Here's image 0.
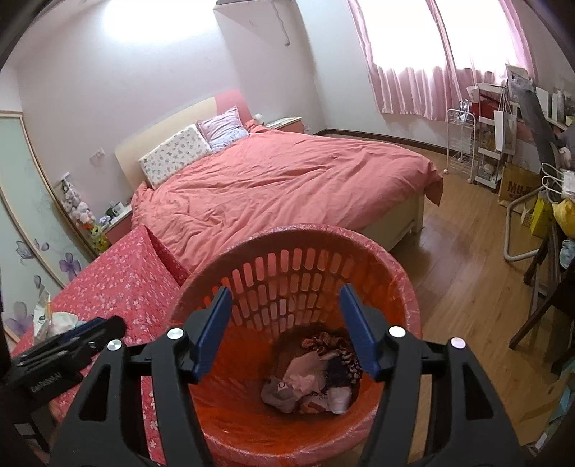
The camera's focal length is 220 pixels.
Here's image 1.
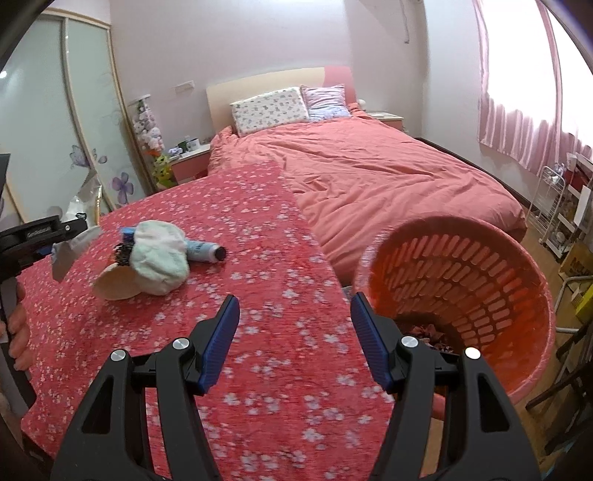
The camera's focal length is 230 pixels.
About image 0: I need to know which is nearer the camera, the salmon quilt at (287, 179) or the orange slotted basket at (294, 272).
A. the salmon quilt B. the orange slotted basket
B
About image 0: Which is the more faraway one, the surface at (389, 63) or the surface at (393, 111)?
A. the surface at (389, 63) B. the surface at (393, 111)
B
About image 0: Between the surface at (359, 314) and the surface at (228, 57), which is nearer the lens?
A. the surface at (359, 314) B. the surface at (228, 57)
A
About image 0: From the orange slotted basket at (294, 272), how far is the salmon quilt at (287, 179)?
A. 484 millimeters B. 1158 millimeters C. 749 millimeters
C
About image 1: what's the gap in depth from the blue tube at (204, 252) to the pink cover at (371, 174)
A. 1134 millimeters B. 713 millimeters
B
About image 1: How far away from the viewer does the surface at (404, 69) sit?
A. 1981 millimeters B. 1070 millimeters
A
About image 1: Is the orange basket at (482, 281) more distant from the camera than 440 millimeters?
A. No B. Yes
A
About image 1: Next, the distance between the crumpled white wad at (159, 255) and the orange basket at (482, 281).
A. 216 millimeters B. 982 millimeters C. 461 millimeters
C
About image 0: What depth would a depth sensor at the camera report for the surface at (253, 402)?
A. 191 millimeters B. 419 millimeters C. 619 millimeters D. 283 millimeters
D
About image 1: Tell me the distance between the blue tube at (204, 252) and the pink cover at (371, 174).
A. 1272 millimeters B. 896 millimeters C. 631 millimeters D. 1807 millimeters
B
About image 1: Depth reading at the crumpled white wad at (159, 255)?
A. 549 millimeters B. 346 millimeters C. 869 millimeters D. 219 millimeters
D
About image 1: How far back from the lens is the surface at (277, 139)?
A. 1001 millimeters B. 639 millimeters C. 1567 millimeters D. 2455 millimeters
C
